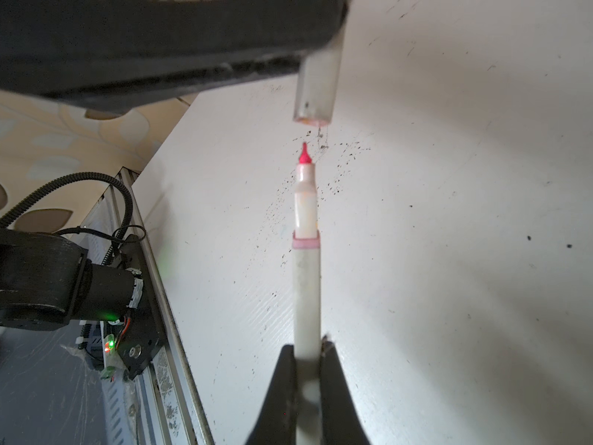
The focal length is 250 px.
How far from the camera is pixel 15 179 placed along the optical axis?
0.475 metres

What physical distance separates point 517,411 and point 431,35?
30.0 cm

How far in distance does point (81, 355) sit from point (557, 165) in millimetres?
572

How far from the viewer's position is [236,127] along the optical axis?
38.1 cm

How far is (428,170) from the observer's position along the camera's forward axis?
0.203 meters

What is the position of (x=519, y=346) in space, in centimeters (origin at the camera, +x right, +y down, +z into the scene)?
(13.1, 6.8, 14.2)

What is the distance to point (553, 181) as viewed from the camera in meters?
0.156

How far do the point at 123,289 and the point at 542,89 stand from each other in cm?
46.8

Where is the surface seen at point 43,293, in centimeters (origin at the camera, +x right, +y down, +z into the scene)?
(-24.9, 6.6, 25.9)

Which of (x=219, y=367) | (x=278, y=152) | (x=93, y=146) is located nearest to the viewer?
(x=219, y=367)

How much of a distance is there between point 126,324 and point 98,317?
32mm

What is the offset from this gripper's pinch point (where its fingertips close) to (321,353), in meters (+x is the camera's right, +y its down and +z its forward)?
(0.005, -0.008, -0.014)

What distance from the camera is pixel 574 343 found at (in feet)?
0.428

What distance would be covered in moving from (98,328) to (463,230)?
0.468m

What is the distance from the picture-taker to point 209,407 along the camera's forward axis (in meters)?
0.246

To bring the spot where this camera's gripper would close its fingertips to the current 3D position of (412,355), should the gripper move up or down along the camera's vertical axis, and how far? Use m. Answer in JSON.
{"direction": "down", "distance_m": 0.037}

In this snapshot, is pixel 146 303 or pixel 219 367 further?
pixel 146 303

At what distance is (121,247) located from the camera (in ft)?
1.379

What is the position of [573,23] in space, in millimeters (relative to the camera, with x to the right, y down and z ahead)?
(214, -145, 179)

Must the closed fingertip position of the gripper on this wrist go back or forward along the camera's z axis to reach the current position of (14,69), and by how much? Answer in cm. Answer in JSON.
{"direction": "back", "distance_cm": 4.7}

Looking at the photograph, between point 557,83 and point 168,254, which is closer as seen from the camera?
point 557,83

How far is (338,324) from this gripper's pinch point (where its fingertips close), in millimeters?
116

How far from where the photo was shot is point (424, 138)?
21.4 cm

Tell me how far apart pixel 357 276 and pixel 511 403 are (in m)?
0.112

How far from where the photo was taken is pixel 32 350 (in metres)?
0.479

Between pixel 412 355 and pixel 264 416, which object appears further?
pixel 412 355

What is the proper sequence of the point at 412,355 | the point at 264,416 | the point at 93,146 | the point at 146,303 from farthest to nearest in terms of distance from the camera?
the point at 93,146 > the point at 146,303 > the point at 412,355 > the point at 264,416
